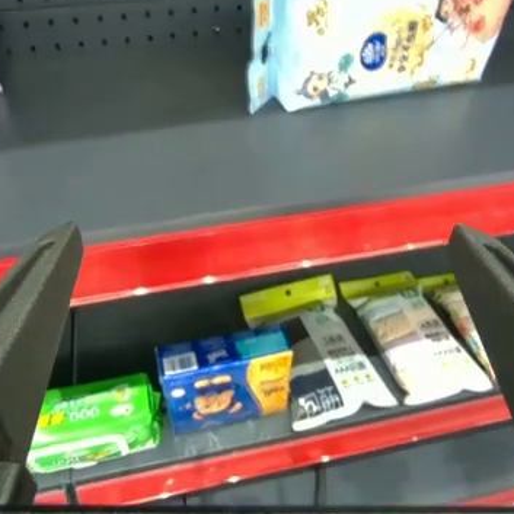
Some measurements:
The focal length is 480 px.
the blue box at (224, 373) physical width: 0.158 m
